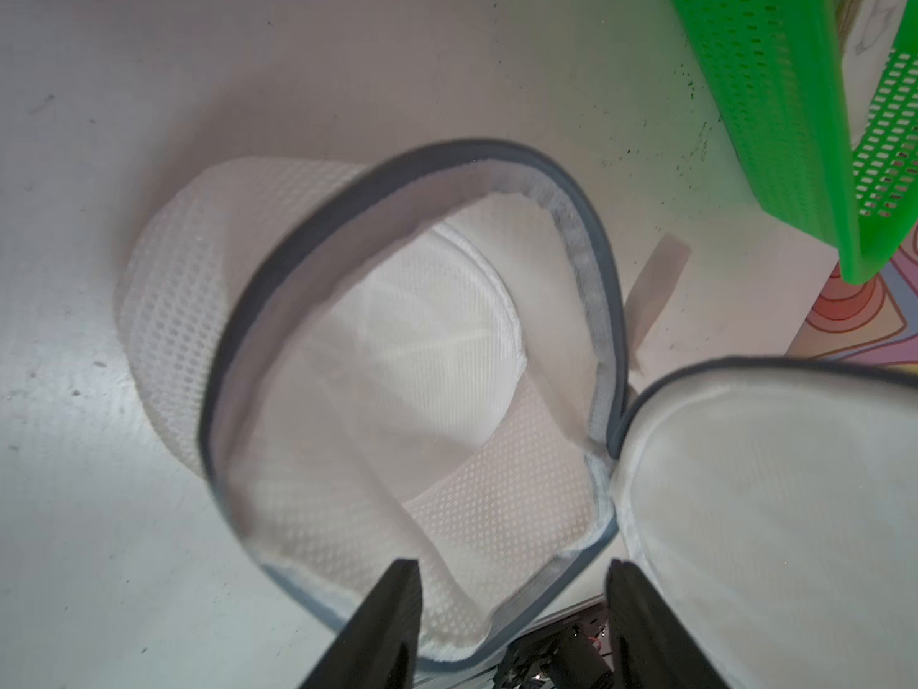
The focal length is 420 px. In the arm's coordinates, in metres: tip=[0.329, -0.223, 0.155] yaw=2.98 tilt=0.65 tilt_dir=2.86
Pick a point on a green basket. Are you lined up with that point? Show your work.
Green basket: pixel (793, 51)
Where the gripper would land if lowered straight down: (330, 335)
Offset right in the image ≈ 0.185 m
Offset up in the image ≈ 0.102 m
Image right, in the arm's axes = (cos(yaw), sin(yaw)) = (cos(2.98), sin(2.98)) = (-0.987, 0.161)
Image up, in the arm's axes = (-sin(yaw), cos(yaw)) = (-0.161, -0.987)
Move = offset right * image right + offset up * image up = 0.185 * (-0.987, 0.161) + 0.102 * (-0.161, -0.987) = (-0.199, -0.071) m
New position = tip + move = (0.329, -0.223) + (-0.199, -0.071) = (0.130, -0.294) m
Length of the move = sqrt((-0.199)^2 + (-0.071)^2) = 0.211 m
Lined up (within 0.02 m)? 0.211 >= 0.02, so no
